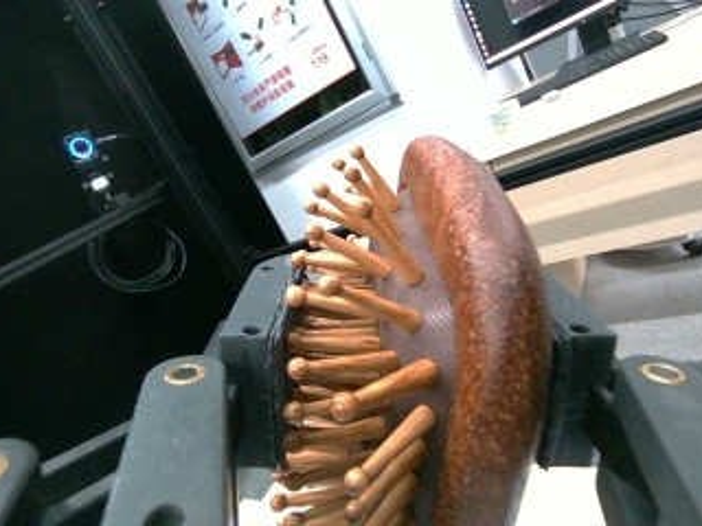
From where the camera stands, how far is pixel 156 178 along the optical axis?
1418 millimetres

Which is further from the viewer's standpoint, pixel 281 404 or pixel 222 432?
pixel 281 404

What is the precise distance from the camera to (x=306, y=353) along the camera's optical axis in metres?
0.09

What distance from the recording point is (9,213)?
3.821 feet

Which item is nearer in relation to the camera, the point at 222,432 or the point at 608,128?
the point at 222,432

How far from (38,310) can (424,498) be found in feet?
4.48

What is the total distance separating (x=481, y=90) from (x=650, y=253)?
2.896ft

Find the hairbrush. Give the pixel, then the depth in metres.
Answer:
(459, 329), 0.071 metres

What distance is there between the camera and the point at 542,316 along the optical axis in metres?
0.07

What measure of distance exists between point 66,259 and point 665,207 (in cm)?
153.4

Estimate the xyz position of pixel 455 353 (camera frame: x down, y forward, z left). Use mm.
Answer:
(15, 78, -17)

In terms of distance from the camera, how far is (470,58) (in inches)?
57.53

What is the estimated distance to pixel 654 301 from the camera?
1488 mm

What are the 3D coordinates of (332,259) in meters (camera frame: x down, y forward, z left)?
(-0.001, 0.114, 0.004)

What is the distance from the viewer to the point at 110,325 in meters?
1.31

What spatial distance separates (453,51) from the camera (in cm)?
134.7

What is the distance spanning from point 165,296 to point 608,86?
51.62 inches

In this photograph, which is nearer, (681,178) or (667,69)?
(667,69)
